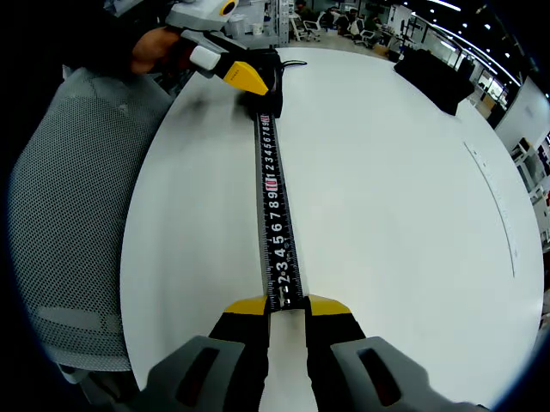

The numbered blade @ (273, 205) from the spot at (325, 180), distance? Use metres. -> 0.059m.
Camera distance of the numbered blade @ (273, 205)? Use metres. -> 0.146m.
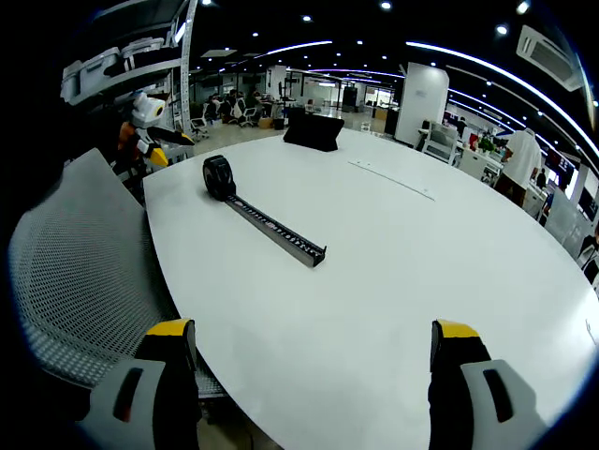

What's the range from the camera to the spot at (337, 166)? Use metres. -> 0.582m.
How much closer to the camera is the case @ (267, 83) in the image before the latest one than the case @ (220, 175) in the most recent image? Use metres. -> 0.191m.
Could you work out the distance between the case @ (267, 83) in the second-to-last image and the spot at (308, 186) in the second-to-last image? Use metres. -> 0.125m.
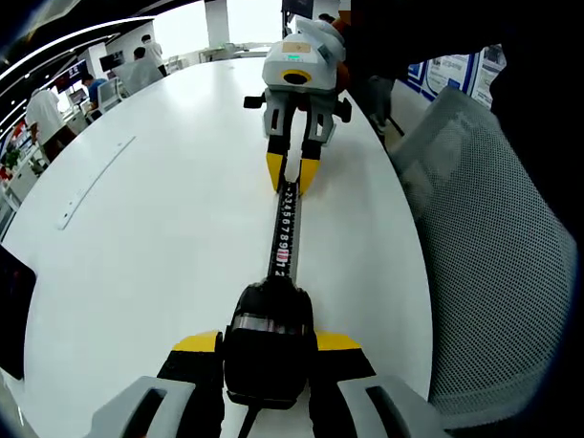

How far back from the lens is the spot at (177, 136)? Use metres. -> 0.352m.
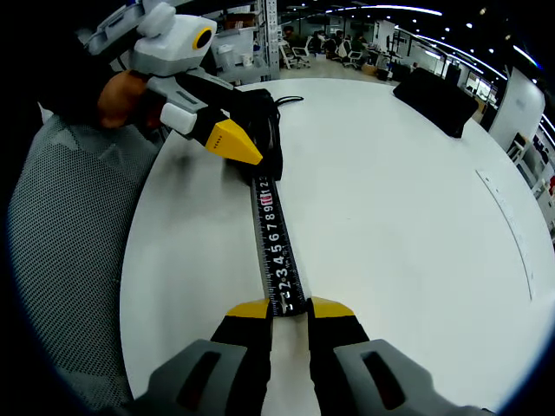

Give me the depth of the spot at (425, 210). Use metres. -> 0.165m.
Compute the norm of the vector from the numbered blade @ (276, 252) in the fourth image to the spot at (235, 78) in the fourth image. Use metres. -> 0.993m.
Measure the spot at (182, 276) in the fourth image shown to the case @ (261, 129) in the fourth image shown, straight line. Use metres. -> 0.147m.
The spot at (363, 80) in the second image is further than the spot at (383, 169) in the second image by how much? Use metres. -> 4.282m.
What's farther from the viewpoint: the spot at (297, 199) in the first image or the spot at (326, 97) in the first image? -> The spot at (326, 97) in the first image.
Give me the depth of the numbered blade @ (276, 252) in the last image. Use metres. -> 0.134m.
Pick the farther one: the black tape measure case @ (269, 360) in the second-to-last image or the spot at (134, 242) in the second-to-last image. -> The spot at (134, 242) in the second-to-last image.
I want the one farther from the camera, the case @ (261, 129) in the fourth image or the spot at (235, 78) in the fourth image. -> The spot at (235, 78) in the fourth image.
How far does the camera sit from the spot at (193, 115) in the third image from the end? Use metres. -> 3.494m.
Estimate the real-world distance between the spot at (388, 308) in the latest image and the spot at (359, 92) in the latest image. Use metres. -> 0.474m.
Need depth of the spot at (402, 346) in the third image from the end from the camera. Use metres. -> 0.181m.
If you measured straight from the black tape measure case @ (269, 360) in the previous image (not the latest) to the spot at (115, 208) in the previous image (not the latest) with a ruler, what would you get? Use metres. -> 0.318m.
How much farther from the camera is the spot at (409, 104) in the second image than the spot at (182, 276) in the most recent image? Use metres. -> 3.820m.
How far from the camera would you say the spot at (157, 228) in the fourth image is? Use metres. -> 0.166m.
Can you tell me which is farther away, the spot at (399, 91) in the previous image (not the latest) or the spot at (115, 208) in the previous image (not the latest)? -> The spot at (399, 91) in the previous image (not the latest).
